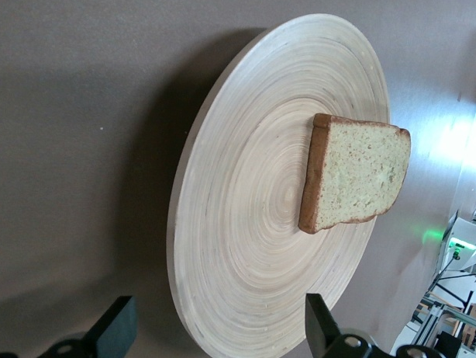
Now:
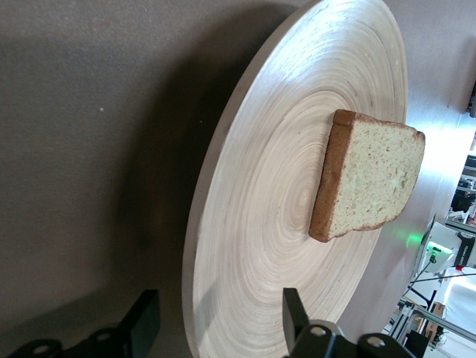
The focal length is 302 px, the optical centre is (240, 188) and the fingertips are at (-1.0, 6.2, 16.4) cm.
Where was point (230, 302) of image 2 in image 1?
[218, 283]
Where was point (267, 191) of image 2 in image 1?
[249, 188]
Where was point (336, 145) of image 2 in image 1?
[316, 145]
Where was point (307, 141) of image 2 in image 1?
[287, 143]
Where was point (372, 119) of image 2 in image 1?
[349, 120]
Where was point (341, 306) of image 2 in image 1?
[336, 295]
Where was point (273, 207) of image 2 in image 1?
[257, 202]
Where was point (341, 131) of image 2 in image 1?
[320, 133]
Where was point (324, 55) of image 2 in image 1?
[293, 68]
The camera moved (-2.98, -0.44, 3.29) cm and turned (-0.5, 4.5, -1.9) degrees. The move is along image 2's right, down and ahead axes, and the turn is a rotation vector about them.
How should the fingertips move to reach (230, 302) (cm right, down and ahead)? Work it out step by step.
In image 1: (218, 283)
Lens distortion: small
Corrected for the turn = (218, 283) rotated by (0.5, -4.5, 1.9) degrees = (191, 280)
Parallax in x = 191 - 230 = -39 px
Pixels from centre = 191 - 240 = -49 px
Depth = (focal length * move right - pixels from centre * move ahead) / parallax = (302 * (-2.98) - (-49) * 3.29) / (-39) = (-899.96 - (-161.21)) / (-39) = -738.75 / (-39) = 18.9 cm
Right of the camera = (x - centre x) * depth / focal length = (230 - 240) * 18.9 / 302 = -0.6 cm
Down from the camera = (y - centre y) * depth / focal length = (302 - 188) * 18.9 / 302 = 7.1 cm
Offset = (right, down, depth) - fingertips = (-0.6, 7.1, 18.9) - (-1.0, 6.2, 16.4) = (0.4, 0.9, 2.5) cm
Would closing now pinch that exact spot? no
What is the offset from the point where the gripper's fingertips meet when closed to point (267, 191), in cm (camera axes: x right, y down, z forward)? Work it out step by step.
In image 1: (249, 188)
Lens distortion: small
Corrected for the turn = (249, 188) rotated by (0.5, -4.5, 1.9) degrees = (225, 185)
Parallax in x = 225 - 267 = -42 px
Pixels from centre = 225 - 240 = -15 px
Depth = (focal length * move right - pixels from centre * move ahead) / parallax = (302 * (-2.98) - (-15) * 3.29) / (-42) = (-899.96 - (-49.35)) / (-42) = -850.61 / (-42) = 20.3 cm
Right of the camera = (x - centre x) * depth / focal length = (267 - 240) * 20.3 / 302 = 1.8 cm
Down from the camera = (y - centre y) * depth / focal length = (191 - 188) * 20.3 / 302 = 0.2 cm
Offset = (right, down, depth) - fingertips = (1.8, 0.2, 20.3) - (-1.0, 6.2, 16.4) = (2.8, -6.0, 3.9) cm
Would closing now pinch that exact spot? no
